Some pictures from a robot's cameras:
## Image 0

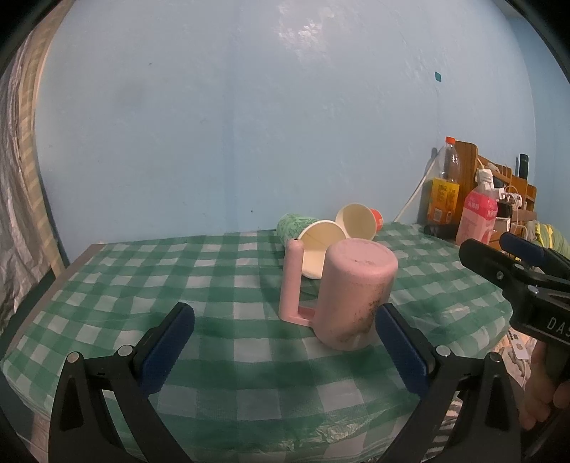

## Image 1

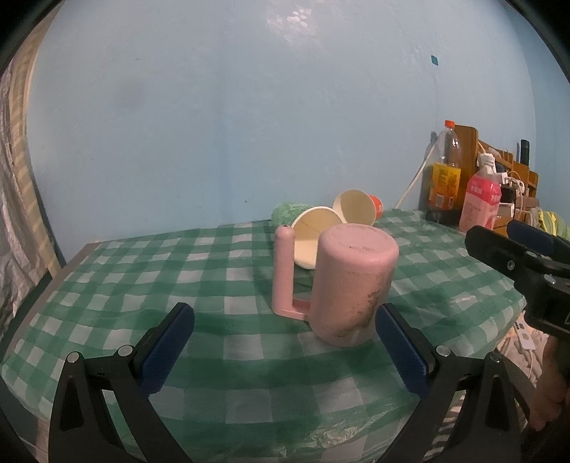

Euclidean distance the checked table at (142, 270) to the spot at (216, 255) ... 12.4 centimeters.
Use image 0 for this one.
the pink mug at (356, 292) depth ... 16.5 centimeters.
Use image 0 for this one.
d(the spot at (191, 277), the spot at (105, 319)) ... 14.5 centimeters.
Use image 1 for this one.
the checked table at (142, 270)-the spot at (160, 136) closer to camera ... The checked table at (142, 270).
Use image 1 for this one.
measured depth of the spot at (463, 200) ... 43.9 centimeters.
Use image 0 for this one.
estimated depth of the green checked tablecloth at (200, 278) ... 29.7 centimeters.
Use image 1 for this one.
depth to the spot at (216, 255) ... 33.0 centimeters.
